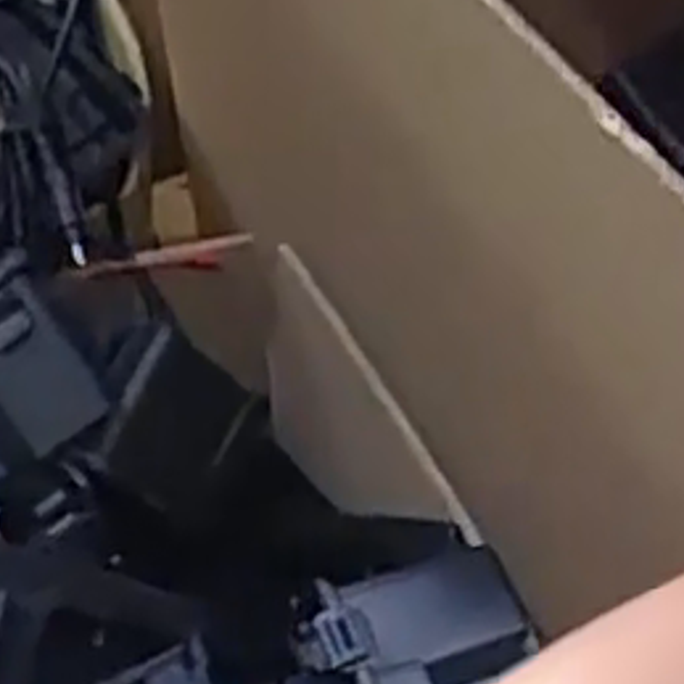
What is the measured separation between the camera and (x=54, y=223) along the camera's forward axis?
0.832m

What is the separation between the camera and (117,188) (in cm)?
94.7

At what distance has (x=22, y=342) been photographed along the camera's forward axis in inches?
26.18

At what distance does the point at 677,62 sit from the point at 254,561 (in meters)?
0.439

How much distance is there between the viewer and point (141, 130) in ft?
3.156

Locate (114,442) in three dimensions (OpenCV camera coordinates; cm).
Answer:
(-10.3, 4.6, 75.4)

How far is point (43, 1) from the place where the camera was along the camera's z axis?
97.6cm

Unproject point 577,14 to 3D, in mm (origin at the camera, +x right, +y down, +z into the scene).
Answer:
(142, -198, 983)

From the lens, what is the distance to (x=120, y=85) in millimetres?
963

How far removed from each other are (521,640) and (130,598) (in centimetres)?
16.7

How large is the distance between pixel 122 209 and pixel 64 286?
10.0 cm

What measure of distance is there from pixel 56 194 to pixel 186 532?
0.178 metres

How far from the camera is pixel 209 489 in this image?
2.616 ft

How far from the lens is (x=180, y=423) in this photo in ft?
2.558

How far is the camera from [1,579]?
64.5 centimetres

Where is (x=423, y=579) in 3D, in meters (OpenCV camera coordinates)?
(0.032, 0.094, 0.641)
